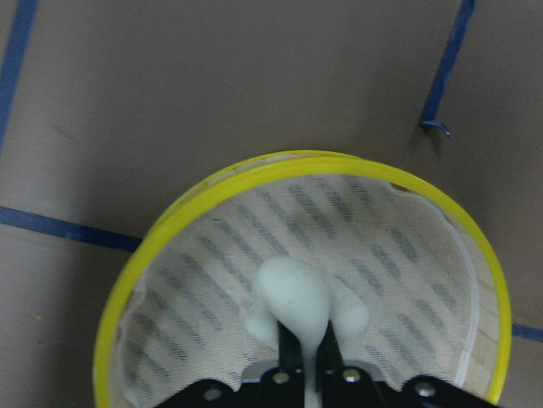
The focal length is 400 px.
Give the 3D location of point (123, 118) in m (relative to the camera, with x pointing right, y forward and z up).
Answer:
(-0.090, 0.231, 0.050)

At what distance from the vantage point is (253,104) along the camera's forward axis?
0.239 meters

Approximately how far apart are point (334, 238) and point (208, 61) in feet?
0.410

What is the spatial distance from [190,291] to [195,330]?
0.070 ft

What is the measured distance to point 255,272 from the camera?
216 millimetres

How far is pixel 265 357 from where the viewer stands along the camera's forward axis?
0.217m

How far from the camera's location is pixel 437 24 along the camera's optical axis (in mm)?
243

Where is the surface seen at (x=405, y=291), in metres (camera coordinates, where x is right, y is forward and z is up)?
(0.074, 0.231, -0.051)

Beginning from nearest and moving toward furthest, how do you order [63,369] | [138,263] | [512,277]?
1. [138,263]
2. [63,369]
3. [512,277]

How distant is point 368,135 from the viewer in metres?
0.252

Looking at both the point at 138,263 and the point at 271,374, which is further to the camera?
the point at 138,263

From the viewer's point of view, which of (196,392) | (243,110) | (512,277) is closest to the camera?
(196,392)

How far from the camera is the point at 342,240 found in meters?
0.223

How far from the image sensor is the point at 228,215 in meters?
0.207

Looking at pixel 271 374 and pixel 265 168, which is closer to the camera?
pixel 271 374

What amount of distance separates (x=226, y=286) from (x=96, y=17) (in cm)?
16.4

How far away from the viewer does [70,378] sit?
0.860 feet

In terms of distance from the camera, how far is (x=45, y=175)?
0.231 m

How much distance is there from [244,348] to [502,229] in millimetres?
200

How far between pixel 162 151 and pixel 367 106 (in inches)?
5.08

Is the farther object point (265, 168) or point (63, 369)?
point (63, 369)

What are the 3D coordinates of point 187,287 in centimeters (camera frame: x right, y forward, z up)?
(-4.8, 20.9, -4.4)

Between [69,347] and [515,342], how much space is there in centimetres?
32.5
